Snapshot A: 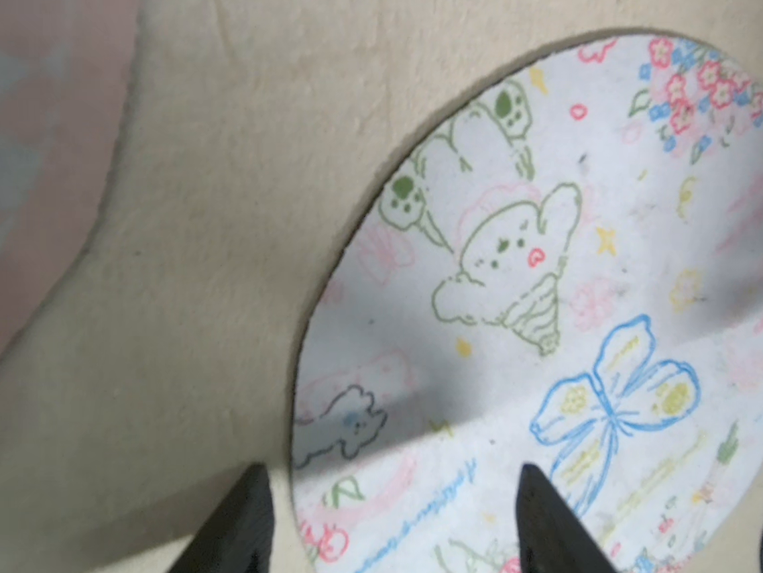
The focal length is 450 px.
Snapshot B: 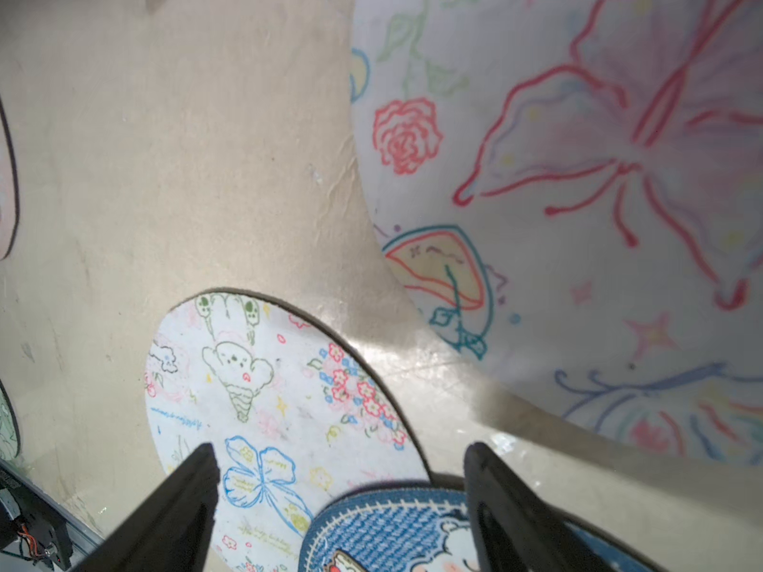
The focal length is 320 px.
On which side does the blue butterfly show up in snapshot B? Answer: left
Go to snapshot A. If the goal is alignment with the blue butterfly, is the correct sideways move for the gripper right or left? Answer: right
